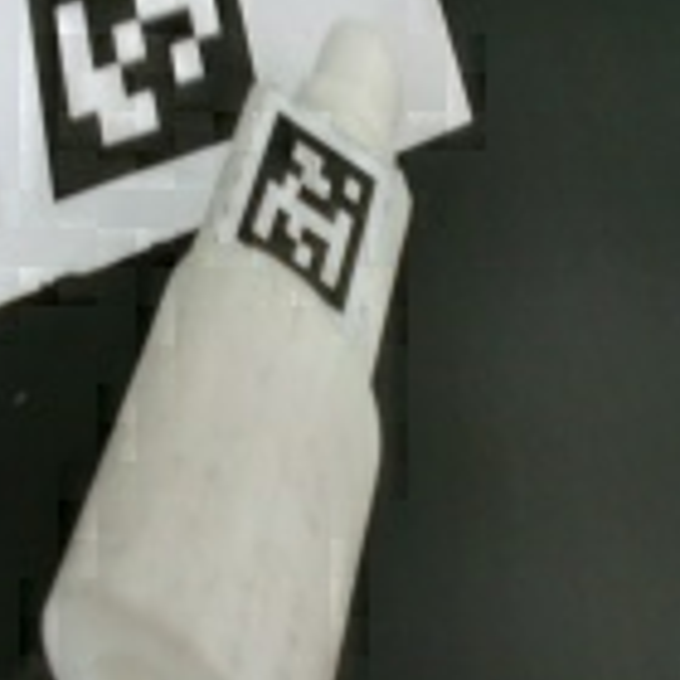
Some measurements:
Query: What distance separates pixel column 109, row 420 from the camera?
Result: roughly 15.5 centimetres
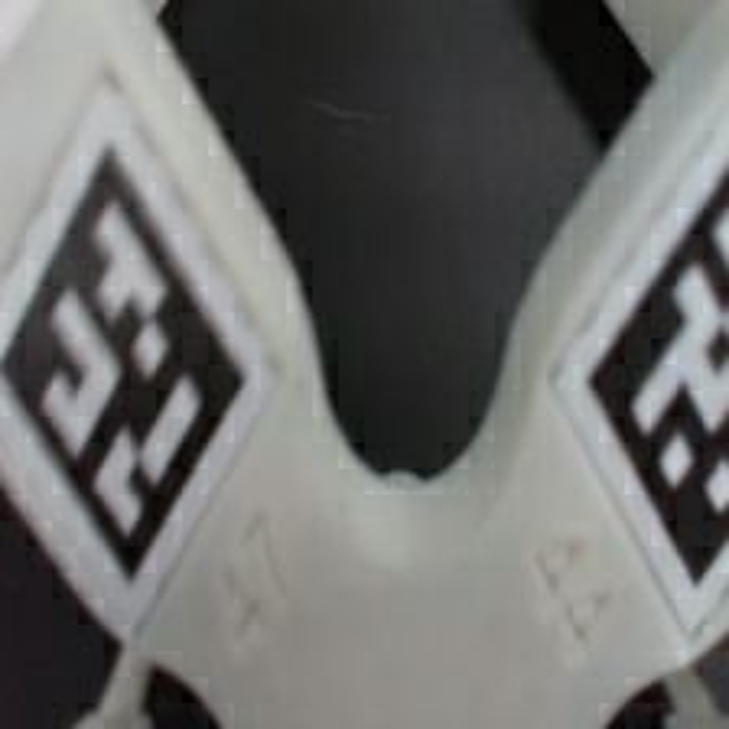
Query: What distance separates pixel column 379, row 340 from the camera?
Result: roughly 11.4 centimetres
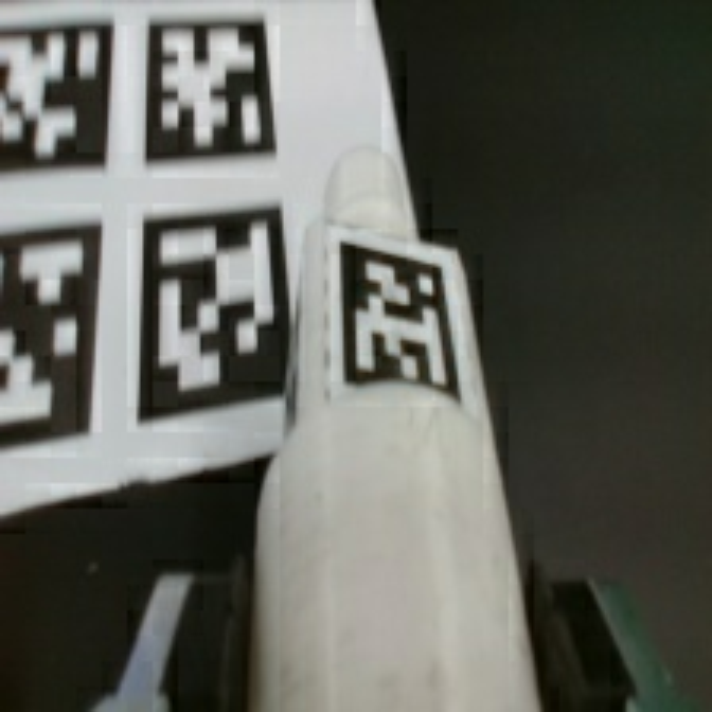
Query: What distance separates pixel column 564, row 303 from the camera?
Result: roughly 18.4 centimetres
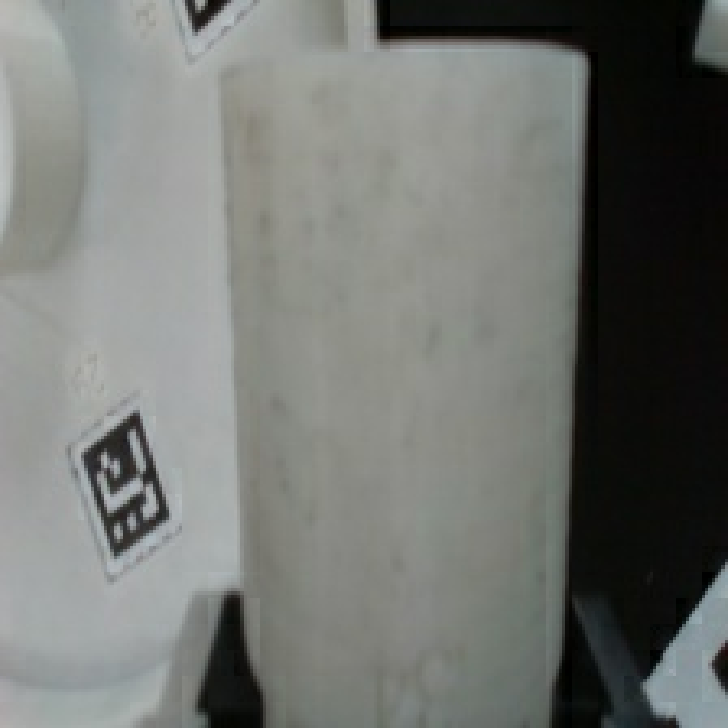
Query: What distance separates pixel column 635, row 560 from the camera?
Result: roughly 14.8 centimetres
